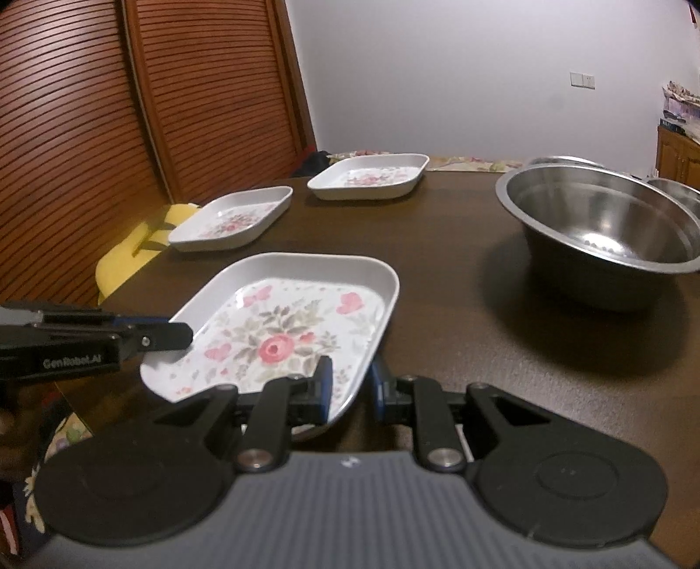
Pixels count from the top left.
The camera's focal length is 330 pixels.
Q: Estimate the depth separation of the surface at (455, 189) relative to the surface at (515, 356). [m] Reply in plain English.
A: 0.209m farther.
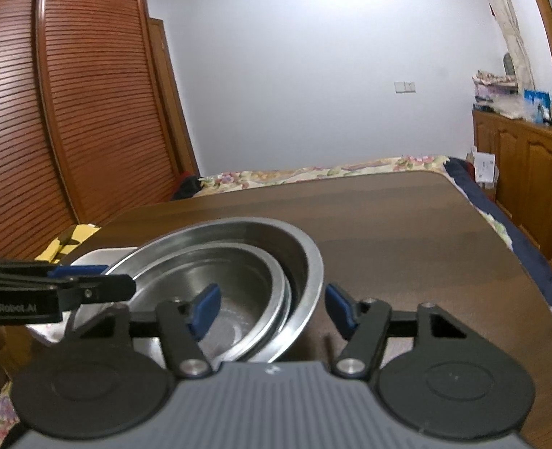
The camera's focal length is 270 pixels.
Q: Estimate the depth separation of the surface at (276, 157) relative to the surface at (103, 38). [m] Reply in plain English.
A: 1.449m farther.
